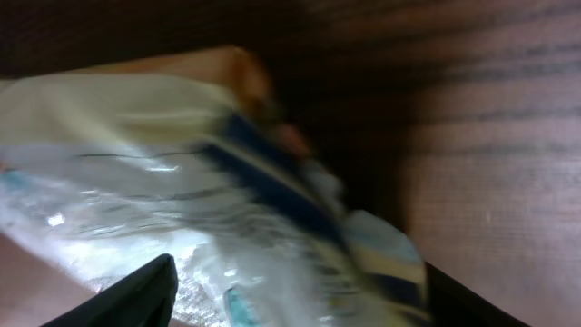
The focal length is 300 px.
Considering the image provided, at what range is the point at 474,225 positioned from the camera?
0.290 ft

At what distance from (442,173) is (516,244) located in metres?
0.033

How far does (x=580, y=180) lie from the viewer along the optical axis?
0.071 meters

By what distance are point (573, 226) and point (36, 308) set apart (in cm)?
50.8

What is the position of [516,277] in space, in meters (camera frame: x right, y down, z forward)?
(0.073, 0.037, 0.094)

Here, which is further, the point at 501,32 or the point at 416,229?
the point at 416,229

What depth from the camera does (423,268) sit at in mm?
82

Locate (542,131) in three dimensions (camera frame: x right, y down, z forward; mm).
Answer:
(60, -7, 68)

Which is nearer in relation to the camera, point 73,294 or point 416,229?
point 416,229

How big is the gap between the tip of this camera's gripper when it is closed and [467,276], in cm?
6.4

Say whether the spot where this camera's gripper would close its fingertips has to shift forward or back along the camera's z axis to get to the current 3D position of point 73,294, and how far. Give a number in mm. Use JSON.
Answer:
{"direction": "forward", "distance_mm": 179}

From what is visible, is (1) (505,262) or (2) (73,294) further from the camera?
(2) (73,294)

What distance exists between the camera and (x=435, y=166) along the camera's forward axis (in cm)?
8.3

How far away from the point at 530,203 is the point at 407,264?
3.7cm

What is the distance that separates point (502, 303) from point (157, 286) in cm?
11.5

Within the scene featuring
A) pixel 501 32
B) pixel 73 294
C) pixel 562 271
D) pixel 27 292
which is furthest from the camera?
pixel 27 292

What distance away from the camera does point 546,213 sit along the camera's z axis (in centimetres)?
7.8

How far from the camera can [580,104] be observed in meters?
0.063

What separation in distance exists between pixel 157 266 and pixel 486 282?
106 mm

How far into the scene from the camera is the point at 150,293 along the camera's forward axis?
0.255 feet

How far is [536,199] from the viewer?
77mm

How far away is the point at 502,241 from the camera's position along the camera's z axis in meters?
0.088

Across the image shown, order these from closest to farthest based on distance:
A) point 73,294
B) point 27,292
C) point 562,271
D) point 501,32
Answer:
point 501,32 → point 562,271 → point 73,294 → point 27,292

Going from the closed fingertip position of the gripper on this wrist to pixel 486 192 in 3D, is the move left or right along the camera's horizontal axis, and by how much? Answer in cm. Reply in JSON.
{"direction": "right", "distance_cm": 5.5}

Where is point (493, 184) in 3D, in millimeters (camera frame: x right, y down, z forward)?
(56, 6, 79)

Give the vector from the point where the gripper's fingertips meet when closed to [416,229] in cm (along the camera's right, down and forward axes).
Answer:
(4.3, -1.2, 0.3)
